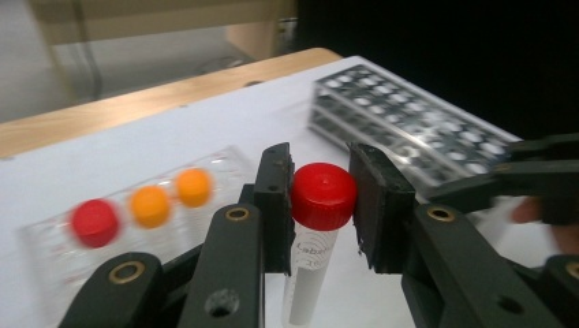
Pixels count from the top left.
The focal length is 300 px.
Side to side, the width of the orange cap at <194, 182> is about 18 millimeters.
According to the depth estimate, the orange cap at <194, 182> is 162 millimeters from the camera.
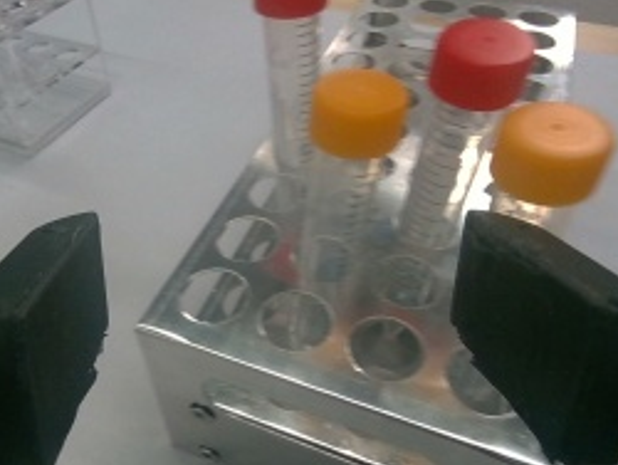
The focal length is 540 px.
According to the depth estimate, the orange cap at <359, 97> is 113 millimeters from the camera.
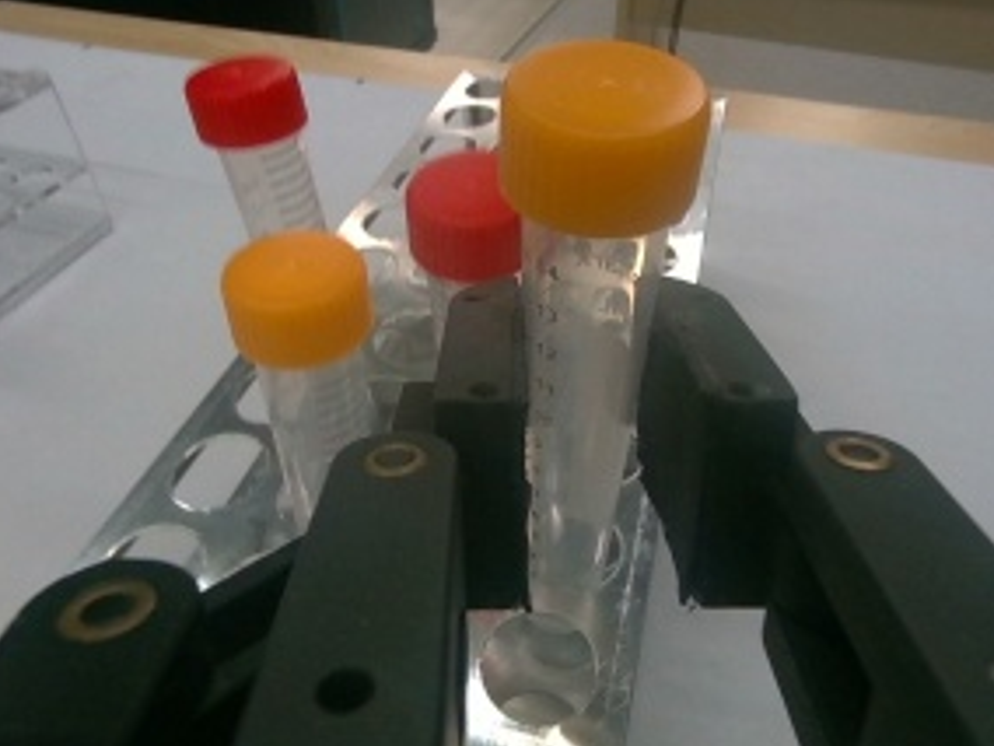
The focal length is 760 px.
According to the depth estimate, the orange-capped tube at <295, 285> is 107 millimeters from the camera.
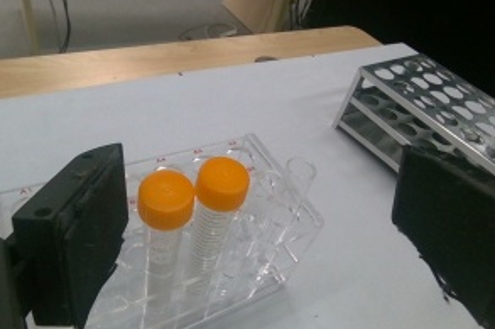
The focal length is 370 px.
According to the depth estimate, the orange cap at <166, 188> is 135 millimeters from the camera.
